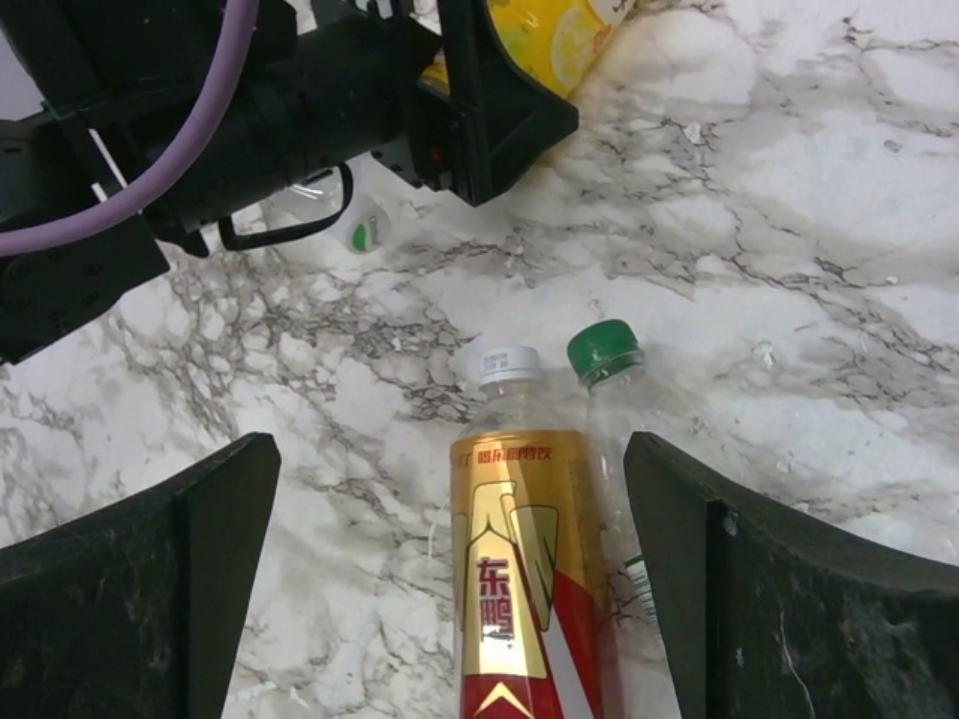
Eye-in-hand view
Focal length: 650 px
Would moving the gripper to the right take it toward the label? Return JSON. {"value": true}
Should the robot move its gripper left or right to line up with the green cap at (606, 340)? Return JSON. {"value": "right"}
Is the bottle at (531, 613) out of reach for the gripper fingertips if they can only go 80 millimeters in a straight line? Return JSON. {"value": true}
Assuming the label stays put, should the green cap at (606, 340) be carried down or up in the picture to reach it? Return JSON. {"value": "up"}
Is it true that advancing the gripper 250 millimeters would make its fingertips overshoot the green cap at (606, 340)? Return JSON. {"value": true}
